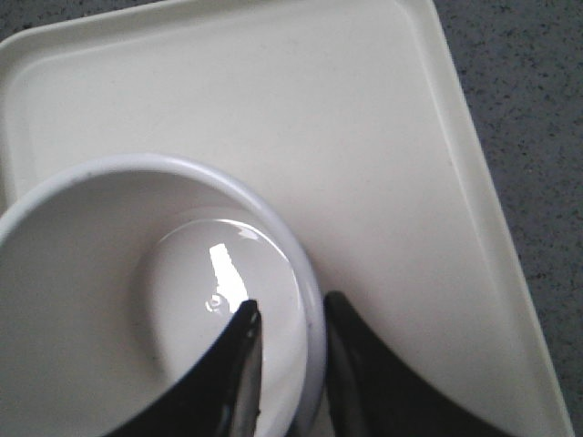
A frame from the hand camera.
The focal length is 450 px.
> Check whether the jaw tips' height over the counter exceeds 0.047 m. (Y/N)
Y
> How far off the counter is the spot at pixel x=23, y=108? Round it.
About 0.00 m
